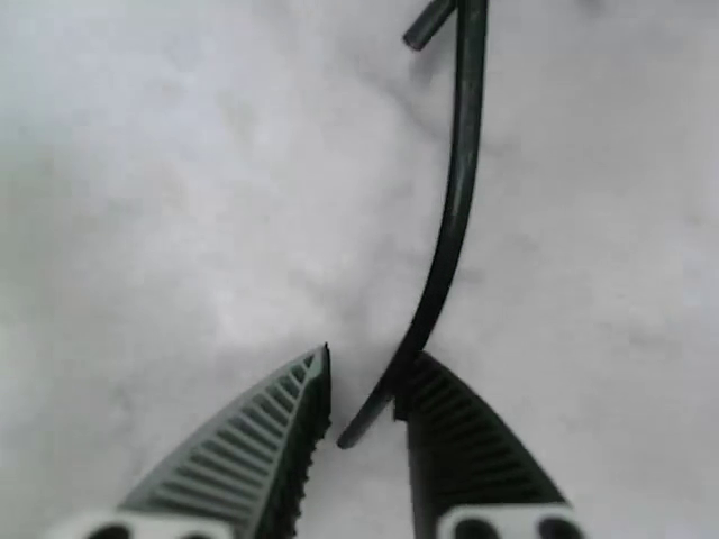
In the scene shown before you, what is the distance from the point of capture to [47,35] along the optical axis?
0.089 meters

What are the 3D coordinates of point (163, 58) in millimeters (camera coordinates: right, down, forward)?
(-33, -36, 91)

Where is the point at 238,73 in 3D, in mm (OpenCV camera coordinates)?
(-19, -34, 91)

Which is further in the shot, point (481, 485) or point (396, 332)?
point (396, 332)

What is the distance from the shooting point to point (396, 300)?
0.363 ft

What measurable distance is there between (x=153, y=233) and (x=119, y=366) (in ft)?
0.120

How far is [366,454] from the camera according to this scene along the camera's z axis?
0.421ft

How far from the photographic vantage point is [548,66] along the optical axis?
88 millimetres

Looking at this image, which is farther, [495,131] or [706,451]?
[706,451]

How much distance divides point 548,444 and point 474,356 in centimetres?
3.3

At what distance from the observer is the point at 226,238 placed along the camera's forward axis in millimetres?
105

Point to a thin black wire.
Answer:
[455,191]

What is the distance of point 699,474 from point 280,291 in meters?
0.115

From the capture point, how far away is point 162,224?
104 millimetres

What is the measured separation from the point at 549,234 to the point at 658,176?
0.022 metres

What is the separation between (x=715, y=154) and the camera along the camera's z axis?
0.094m

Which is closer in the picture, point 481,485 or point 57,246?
point 481,485

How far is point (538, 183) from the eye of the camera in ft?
0.316
